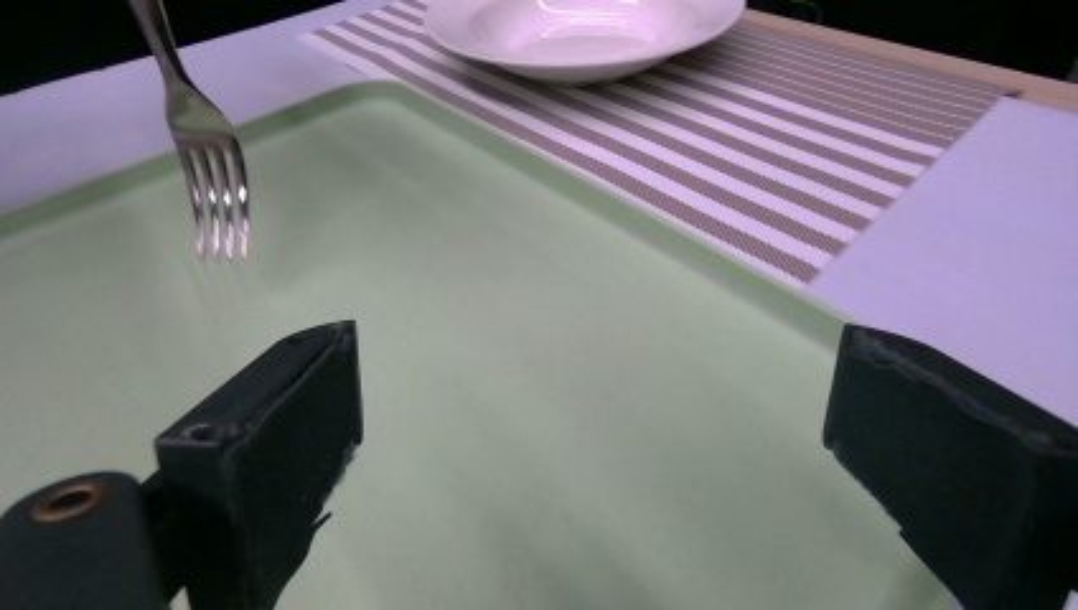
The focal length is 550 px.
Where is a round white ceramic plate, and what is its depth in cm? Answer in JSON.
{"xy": [560, 41], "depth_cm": 39.8}
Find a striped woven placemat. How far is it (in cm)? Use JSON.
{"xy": [774, 133], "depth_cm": 30.1}
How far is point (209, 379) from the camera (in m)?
0.203
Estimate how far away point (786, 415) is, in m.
0.175
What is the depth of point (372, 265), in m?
0.243
